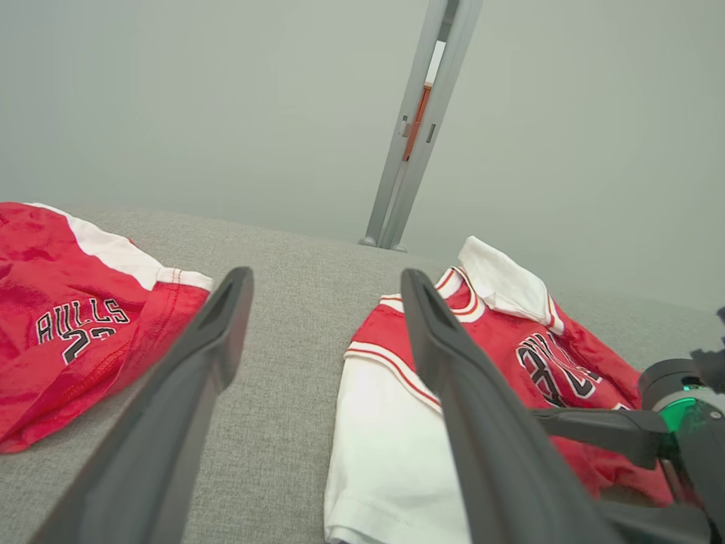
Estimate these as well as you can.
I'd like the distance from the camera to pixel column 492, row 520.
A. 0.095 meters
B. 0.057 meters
B
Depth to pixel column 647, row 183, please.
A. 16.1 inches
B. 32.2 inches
B
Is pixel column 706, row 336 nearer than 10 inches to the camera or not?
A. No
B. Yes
A
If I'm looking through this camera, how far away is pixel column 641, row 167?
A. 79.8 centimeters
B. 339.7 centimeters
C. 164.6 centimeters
A
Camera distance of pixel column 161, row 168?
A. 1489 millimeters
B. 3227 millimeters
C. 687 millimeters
C
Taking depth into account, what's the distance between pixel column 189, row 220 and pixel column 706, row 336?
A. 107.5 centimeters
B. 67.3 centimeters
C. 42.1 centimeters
B
